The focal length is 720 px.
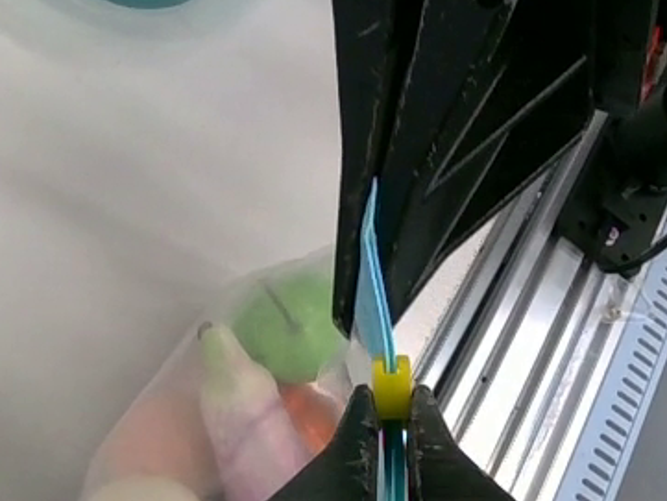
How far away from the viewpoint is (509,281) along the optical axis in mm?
471

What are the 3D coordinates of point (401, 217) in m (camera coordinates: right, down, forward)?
(0.014, -0.007, 0.149)

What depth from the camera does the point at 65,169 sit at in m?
0.413

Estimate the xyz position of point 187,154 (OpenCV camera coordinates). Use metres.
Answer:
(-0.084, -0.055, 0.438)

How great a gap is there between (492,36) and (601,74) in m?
0.050

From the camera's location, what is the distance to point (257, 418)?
0.278 m

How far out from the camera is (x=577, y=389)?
455 mm

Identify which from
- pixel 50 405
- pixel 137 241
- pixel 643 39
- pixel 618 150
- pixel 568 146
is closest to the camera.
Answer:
pixel 643 39

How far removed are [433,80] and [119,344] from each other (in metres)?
0.293

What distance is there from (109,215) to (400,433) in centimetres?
32.9

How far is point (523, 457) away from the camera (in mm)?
426

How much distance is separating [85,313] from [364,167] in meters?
0.277

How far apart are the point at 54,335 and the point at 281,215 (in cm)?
14.3

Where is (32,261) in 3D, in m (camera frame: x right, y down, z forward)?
(-0.155, 0.007, 0.389)

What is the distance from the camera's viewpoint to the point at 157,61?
455 mm

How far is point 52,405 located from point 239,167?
0.171m

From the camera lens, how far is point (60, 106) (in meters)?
0.426

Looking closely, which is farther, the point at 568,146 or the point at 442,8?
the point at 568,146

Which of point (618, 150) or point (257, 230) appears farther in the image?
point (618, 150)

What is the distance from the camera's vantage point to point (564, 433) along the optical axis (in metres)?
0.440

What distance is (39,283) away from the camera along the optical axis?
1.267 feet

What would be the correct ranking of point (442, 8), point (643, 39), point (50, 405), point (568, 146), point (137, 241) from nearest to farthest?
point (442, 8) → point (643, 39) → point (568, 146) → point (50, 405) → point (137, 241)

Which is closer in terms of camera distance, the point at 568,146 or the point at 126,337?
the point at 568,146
